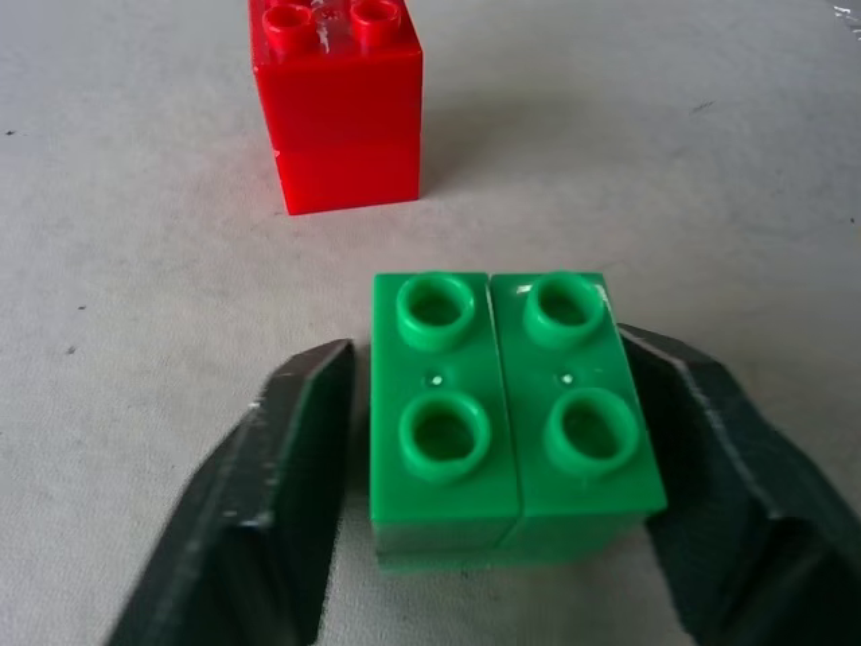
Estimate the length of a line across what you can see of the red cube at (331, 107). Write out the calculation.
Real size ≈ 3.1 cm
Opposite edges: (263, 107), (421, 107)
Size in pixels = 421 - 263 = 158 px
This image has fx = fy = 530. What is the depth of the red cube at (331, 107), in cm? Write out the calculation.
Depth = focal length · real size / size in pixels = 530 · 3.1 / 158 = 10.4 cm
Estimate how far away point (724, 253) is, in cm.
12.2
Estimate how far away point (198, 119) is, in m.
0.142
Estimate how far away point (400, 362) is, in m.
0.075
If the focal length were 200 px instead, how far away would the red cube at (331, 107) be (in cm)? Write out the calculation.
Depth = focal length · real size / size in pixels = 200 · 3.1 / 158 = 3.9 cm
